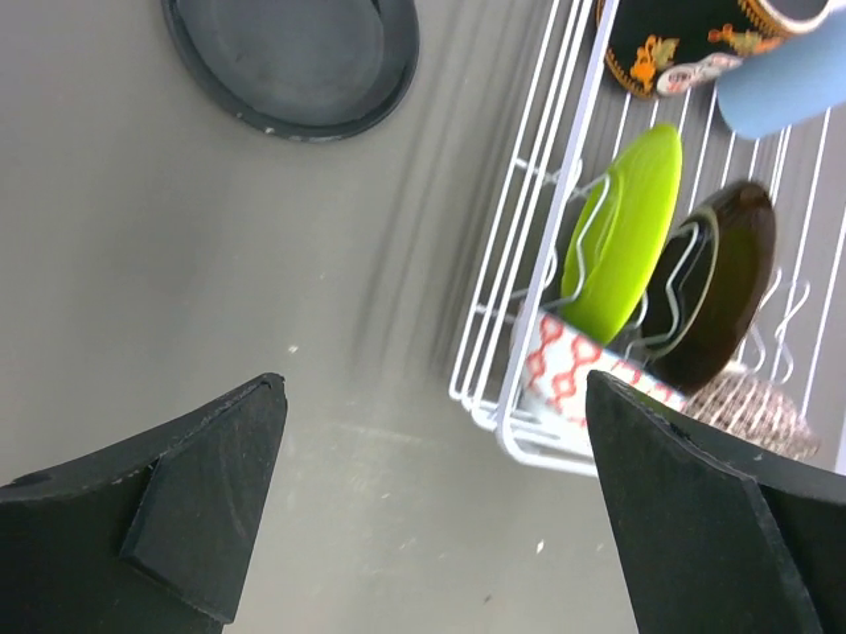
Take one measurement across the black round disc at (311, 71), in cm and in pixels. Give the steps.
Real span ≈ 14.0 cm
Edges: (189, 71), (414, 71)
Span in pixels = 414 − 189 = 225 px
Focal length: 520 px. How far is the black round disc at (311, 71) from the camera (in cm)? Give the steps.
Depth = focal length × real span / span in pixels = 520 × 14.0 / 225 = 32.4 cm
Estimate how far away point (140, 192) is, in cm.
29.0
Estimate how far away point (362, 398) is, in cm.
34.6
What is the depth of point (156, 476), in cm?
8.3
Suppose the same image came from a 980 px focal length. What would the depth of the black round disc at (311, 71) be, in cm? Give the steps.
Depth = focal length × real span / span in pixels = 980 × 14.0 / 225 = 61.0 cm
